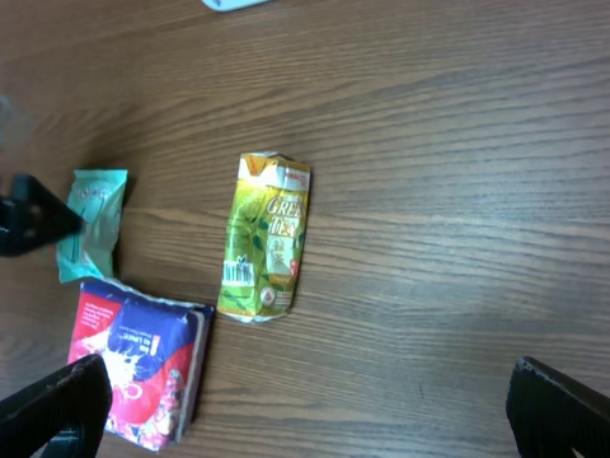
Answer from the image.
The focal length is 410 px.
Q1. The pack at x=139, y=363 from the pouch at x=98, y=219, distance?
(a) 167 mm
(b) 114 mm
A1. a

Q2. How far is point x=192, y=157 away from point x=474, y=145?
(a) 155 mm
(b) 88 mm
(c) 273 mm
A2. c

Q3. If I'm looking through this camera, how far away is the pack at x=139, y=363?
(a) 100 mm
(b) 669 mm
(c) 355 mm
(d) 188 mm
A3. c

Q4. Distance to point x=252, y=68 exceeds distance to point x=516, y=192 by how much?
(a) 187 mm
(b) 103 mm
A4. b

